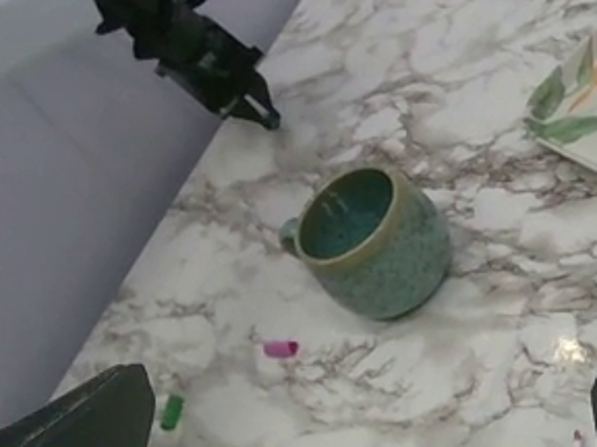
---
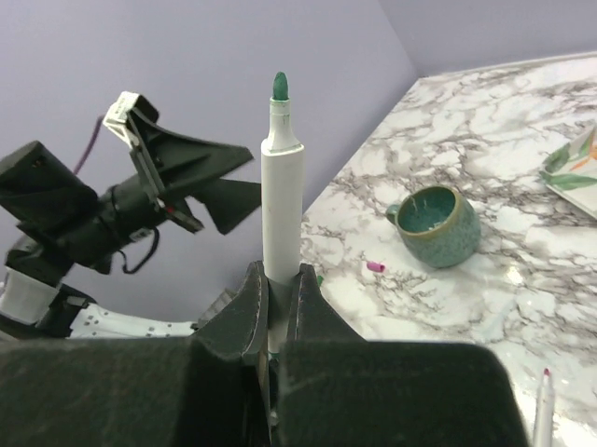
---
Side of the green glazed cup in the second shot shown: right.
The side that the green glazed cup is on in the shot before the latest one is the right.
